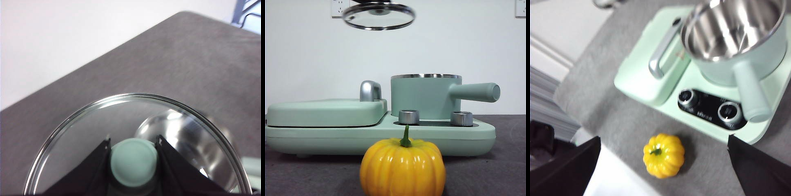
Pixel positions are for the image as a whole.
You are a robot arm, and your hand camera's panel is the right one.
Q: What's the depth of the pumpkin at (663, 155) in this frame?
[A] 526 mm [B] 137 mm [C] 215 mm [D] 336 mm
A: [D]
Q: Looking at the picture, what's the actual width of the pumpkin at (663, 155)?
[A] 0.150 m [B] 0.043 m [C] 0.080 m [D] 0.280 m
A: [C]
